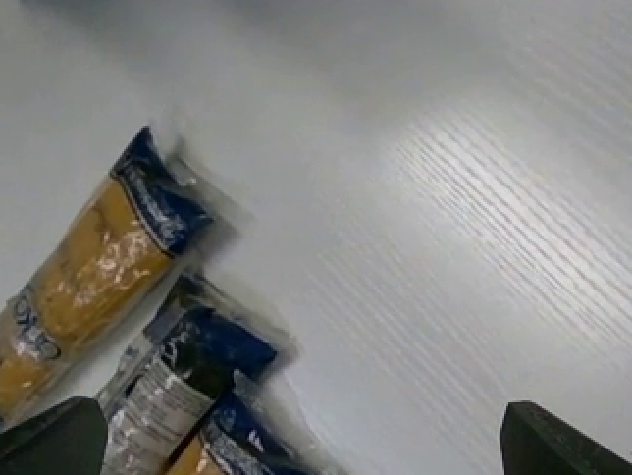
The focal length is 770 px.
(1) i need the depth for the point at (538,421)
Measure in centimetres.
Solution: 12.5 centimetres.
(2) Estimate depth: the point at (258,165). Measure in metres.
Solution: 0.434 metres.
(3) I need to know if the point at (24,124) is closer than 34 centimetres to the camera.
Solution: No.
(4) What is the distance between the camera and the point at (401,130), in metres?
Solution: 0.392 metres.
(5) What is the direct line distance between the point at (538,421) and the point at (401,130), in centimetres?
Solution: 27.9 centimetres.
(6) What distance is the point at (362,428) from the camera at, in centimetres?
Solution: 37.0 centimetres.
